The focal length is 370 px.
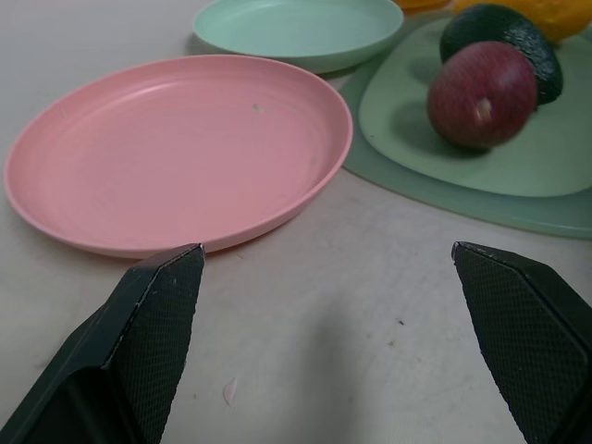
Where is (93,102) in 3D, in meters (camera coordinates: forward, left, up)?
(0.250, 0.141, 0.085)

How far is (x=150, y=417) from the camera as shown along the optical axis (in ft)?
0.23

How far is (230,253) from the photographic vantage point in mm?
177

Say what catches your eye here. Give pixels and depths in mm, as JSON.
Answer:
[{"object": "mat", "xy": [555, 209], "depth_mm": 187}]

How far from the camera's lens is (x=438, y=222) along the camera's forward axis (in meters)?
0.19

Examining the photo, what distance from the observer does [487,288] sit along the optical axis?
0.279 feet

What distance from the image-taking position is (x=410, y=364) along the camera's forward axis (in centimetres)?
14.0

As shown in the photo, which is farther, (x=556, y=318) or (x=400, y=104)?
(x=400, y=104)

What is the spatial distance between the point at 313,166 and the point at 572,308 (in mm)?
157

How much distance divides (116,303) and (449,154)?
7.99 inches

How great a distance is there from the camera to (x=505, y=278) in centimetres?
7.8

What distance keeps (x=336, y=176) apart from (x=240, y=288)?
0.09m

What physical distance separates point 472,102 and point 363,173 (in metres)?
0.07

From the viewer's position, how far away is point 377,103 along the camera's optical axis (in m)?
0.26

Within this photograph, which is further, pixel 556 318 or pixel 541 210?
pixel 541 210

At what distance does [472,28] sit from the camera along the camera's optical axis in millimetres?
241

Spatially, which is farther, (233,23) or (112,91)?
(233,23)

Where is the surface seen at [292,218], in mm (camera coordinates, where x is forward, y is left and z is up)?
(193, 2, 3)
